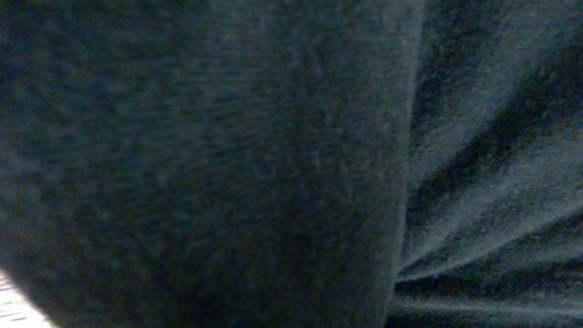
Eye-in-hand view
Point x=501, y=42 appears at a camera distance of 8.2 centimetres.
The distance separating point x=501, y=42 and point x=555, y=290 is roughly 7.8 centimetres.
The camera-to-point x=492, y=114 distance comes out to 8.9 centimetres.
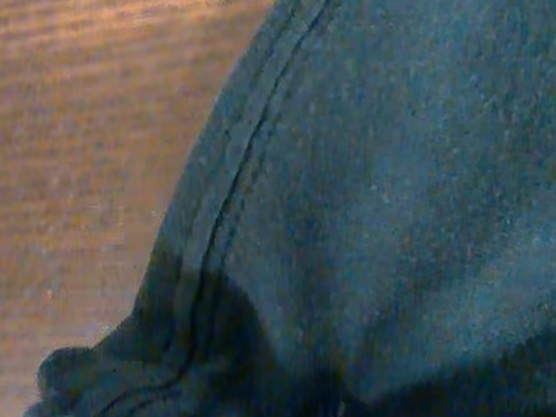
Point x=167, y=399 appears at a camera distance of 10.2 centimetres.
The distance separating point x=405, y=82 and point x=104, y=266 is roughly 6.5 centimetres.
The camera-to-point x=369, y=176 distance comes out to 9.6 centimetres.
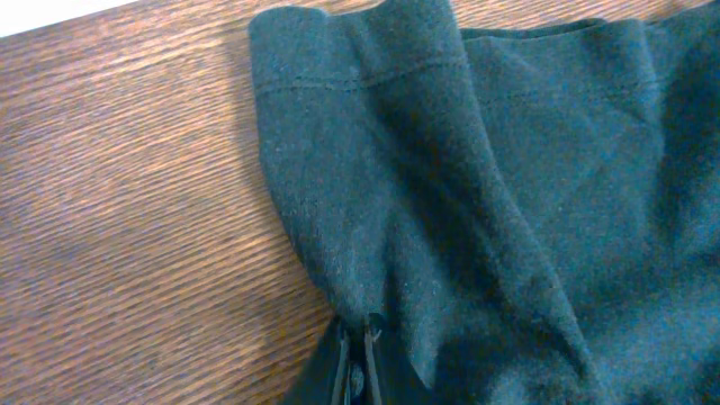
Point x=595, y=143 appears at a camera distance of 12.2 centimetres.
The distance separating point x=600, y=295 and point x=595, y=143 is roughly 5.0 centimetres.
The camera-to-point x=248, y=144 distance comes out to 11.4 centimetres.
